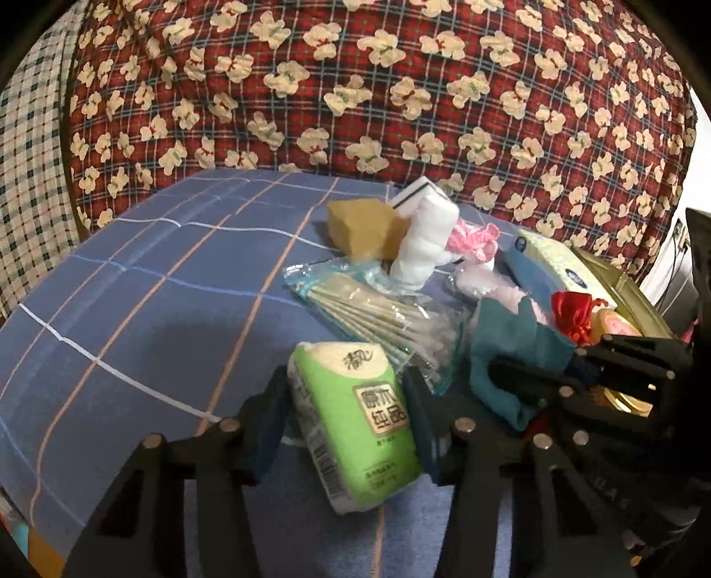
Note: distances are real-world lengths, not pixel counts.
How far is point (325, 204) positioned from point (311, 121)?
186 millimetres

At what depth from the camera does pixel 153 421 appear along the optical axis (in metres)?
0.103

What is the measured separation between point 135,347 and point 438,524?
194 millimetres

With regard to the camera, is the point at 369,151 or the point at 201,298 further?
the point at 369,151

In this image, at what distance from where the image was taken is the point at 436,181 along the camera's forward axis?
1.471 feet

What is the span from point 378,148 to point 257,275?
0.346 m

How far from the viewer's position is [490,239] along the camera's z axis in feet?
0.814

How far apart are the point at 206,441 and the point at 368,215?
21.0cm

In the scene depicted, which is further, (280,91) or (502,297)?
(280,91)

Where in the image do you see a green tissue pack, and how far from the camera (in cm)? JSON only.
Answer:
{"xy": [356, 422], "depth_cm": 9.0}

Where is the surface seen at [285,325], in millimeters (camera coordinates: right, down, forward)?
(-39, 14, 168)

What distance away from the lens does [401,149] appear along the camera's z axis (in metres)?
0.409

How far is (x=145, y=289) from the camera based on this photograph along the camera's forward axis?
0.169m

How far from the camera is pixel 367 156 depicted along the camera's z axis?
1.399ft

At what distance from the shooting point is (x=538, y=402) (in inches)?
3.90

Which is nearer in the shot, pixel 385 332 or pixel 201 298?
pixel 385 332

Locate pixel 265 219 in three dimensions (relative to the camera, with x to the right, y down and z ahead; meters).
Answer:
(-0.091, -0.094, 0.282)

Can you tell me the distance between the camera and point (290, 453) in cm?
10.9
